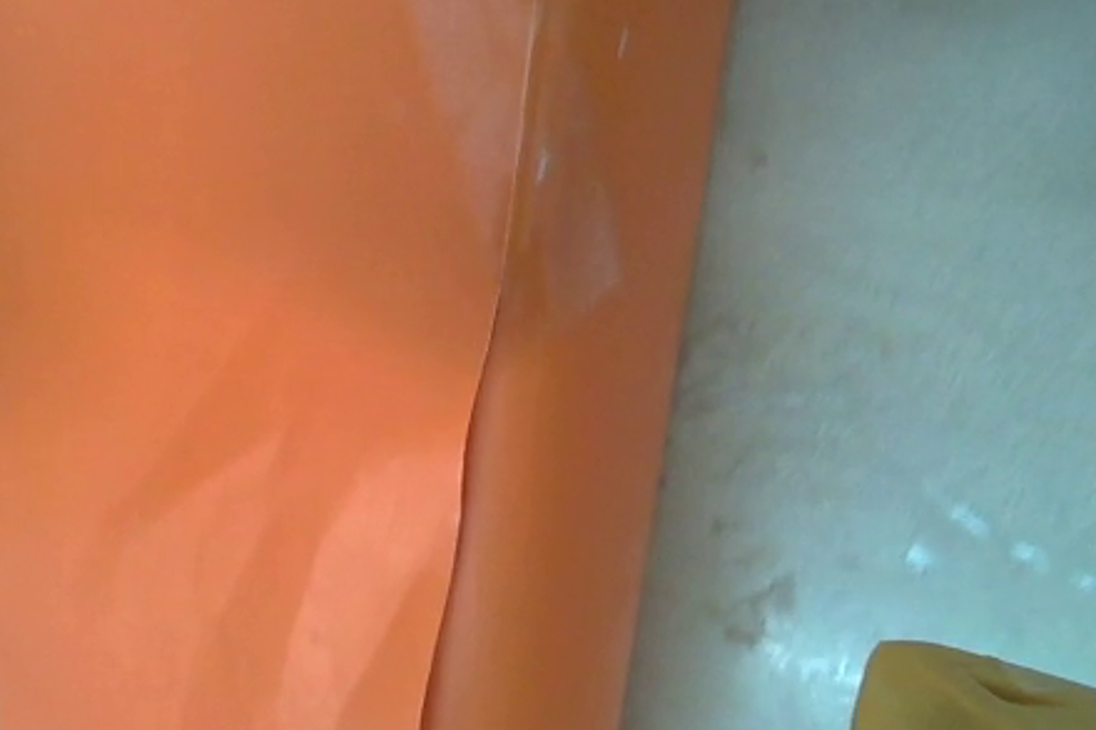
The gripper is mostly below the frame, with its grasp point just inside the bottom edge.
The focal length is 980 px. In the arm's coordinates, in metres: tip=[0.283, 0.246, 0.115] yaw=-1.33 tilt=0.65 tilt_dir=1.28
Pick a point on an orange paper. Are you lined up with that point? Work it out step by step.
Orange paper: pixel (240, 46)
Going straight down, the gripper lands at: (742, 463)
Error right in the image ≈ -0.051 m
Error up in the image ≈ 0.070 m
Image right, in the arm's axes = (cos(yaw), sin(yaw)) = (cos(-1.33), sin(-1.33)) = (0.238, -0.971)
Image up, in the arm's axes = (-sin(yaw), cos(yaw)) = (0.971, 0.238)
Move = error right × image right + error up × image up = -0.051 × (0.238, -0.971) + 0.070 × (0.971, 0.238) = (0.056, 0.066) m
Target = tip + move = (0.283, 0.246) + (0.056, 0.066) = (0.339, 0.312) m
Length of the move = √(0.056² + 0.066²) = 0.087 m
Lined up (within 0.02 m)? 0.087 ≥ 0.02, so no
